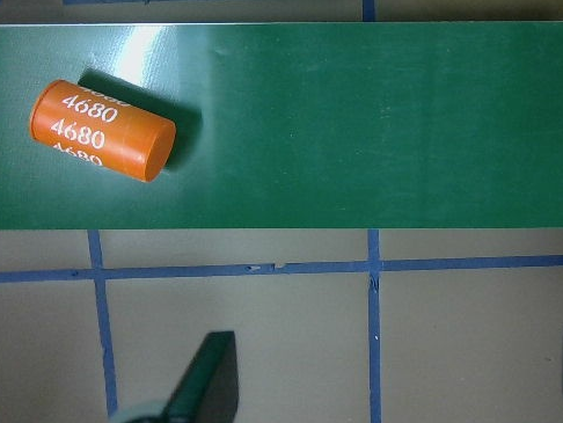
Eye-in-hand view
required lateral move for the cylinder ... Left
